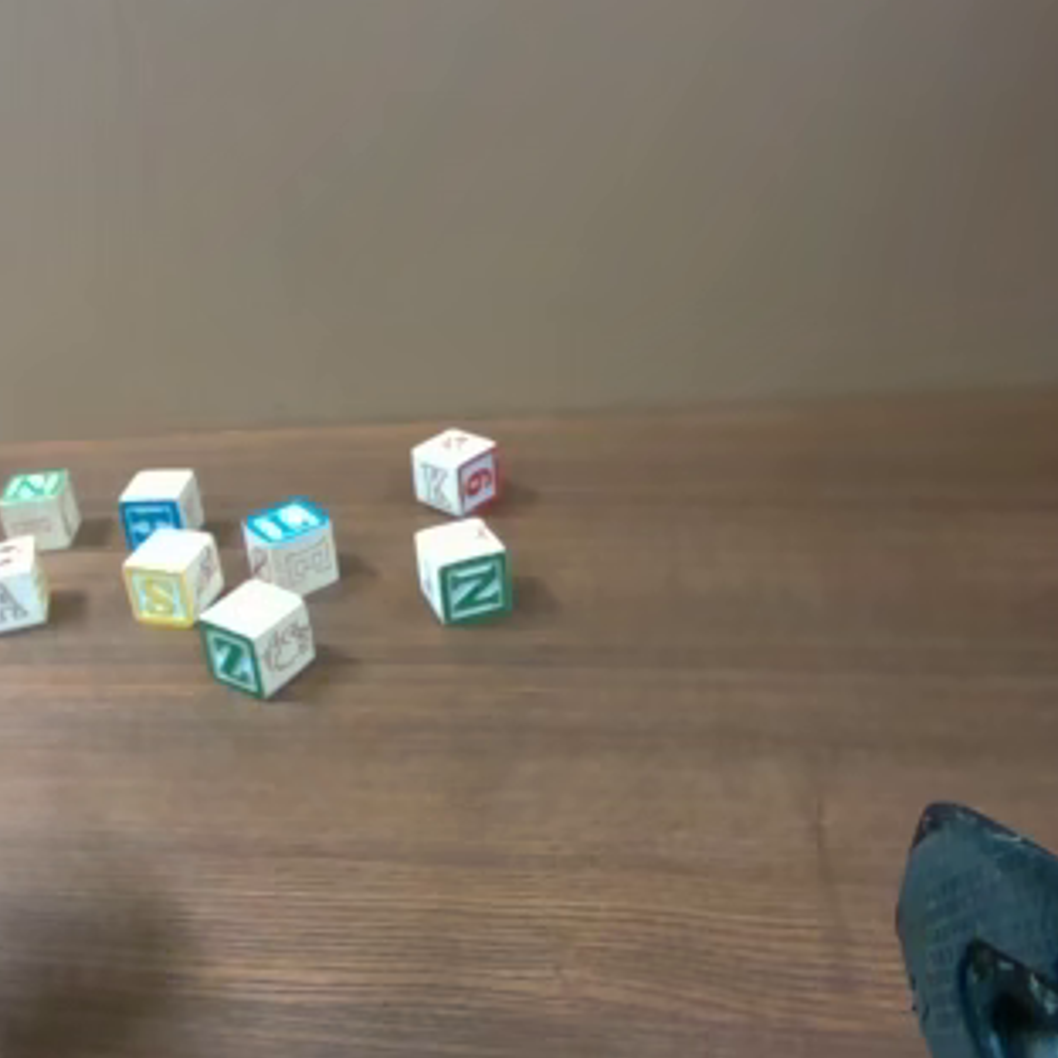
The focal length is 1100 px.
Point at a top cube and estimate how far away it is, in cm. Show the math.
Location: (456, 459)
Edge pixels: (413, 477), (498, 468)
Size in pixels = sqrt((498 - 413)^2 + (477 - 468)^2) = 85 px
Physical size ≈ 4.1 cm
Distance from the camera = focal length * physical size / size in pixels = 1100 * 4.1 / 85 = 53.1 cm
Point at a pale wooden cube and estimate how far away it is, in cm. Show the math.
Location: (174, 578)
Edge pixels: (127, 578), (222, 578)
Size in pixels = 222 - 127 = 95 px
Physical size ≈ 4.1 cm
Distance from the camera = focal length * physical size / size in pixels = 1100 * 4.1 / 95 = 47.5 cm
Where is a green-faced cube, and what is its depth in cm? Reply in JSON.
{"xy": [38, 510], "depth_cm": 54.0}
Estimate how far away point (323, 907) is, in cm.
32.5
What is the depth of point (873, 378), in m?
0.60
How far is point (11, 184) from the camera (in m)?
0.62
